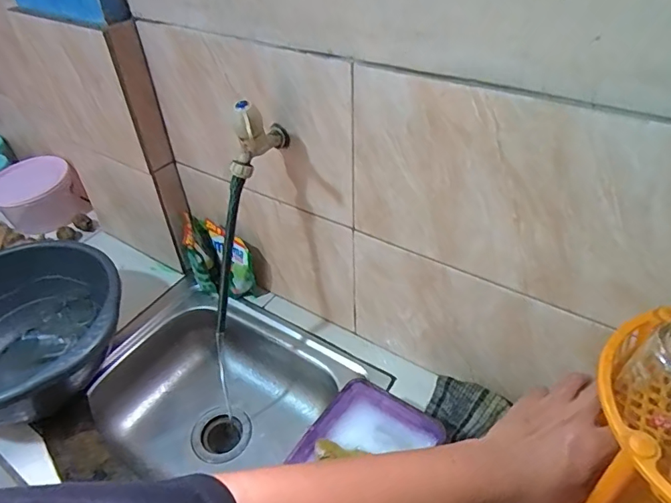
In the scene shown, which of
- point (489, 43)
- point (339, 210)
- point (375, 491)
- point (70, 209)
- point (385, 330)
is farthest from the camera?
point (70, 209)

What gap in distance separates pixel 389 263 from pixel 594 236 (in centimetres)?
29.3

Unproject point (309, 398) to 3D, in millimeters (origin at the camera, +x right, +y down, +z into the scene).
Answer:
(-51, 282, 919)

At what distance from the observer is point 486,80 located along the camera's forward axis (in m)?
0.49

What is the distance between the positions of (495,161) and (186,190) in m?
0.61

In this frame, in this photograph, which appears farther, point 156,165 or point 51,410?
point 156,165

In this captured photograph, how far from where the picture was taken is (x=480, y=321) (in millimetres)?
693

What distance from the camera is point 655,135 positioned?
1.418 feet

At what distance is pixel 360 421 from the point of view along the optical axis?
70.9cm

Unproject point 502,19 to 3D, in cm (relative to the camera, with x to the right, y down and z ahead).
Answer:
(15.5, -21.7, 45.5)

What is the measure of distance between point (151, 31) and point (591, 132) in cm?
63.0

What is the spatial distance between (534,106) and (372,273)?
1.225 feet

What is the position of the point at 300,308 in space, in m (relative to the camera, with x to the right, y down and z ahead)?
(-0.071, 0.114, 0.955)

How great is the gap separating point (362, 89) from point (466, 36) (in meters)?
0.14

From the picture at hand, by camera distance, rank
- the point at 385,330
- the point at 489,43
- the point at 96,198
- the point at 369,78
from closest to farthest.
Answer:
the point at 489,43
the point at 369,78
the point at 385,330
the point at 96,198

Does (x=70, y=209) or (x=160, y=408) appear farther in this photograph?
(x=70, y=209)

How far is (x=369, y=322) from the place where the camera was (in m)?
0.86

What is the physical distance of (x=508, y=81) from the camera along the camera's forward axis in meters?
0.48

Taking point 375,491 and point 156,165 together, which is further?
point 156,165

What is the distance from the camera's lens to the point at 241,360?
0.97m

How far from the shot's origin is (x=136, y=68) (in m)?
0.79

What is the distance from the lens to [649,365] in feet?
1.32

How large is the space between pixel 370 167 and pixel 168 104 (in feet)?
1.33
